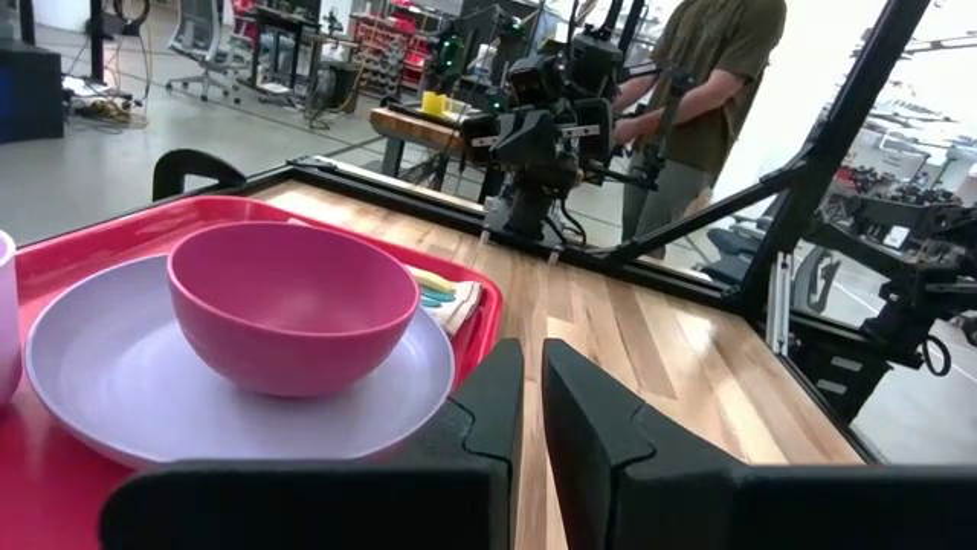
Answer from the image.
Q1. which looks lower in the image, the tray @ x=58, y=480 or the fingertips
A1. the tray @ x=58, y=480

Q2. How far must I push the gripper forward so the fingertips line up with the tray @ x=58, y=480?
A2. 9.6 cm

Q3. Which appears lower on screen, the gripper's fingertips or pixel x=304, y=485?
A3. pixel x=304, y=485

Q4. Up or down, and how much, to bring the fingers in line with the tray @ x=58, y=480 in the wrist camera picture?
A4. 11.9 cm down

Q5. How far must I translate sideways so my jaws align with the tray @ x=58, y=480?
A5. 22.3 cm left

